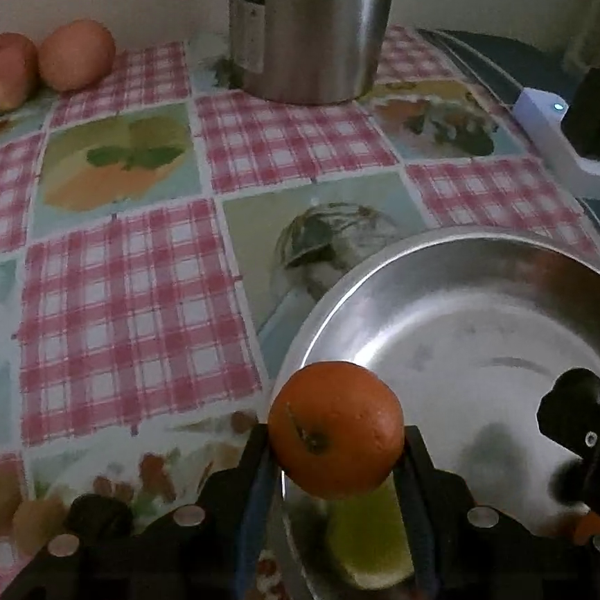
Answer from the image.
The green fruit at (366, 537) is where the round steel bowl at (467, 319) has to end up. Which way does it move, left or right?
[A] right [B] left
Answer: B
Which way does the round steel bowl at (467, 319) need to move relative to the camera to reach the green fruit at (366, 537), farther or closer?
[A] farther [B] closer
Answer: B
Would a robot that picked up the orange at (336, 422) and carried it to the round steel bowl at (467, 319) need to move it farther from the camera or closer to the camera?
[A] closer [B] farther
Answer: B
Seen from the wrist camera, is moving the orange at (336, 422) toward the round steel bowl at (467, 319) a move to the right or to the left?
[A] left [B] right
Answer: B
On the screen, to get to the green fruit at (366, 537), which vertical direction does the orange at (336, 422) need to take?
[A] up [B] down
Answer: B
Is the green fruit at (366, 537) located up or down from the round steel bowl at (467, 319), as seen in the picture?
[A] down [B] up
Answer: A
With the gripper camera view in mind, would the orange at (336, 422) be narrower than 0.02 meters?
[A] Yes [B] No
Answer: B
